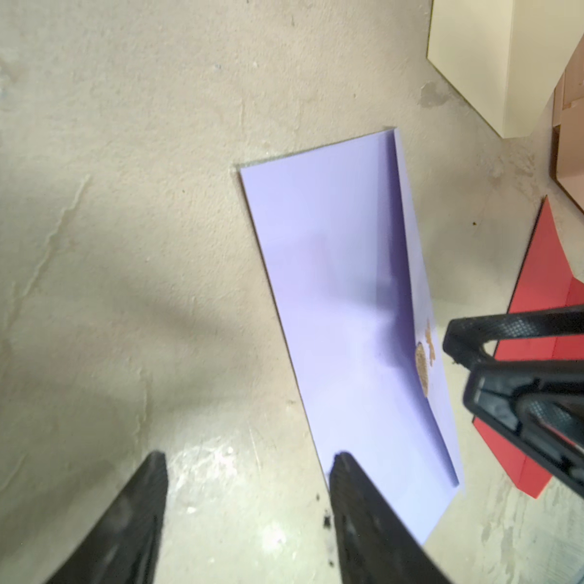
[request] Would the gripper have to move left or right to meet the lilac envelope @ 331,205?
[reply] right
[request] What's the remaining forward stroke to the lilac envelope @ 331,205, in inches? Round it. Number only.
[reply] 3
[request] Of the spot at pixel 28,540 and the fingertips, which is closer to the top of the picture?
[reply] the fingertips
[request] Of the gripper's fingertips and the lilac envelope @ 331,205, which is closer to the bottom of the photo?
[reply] the gripper's fingertips
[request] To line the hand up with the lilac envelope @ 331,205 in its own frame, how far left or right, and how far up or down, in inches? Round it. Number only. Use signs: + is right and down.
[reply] (1, -2)
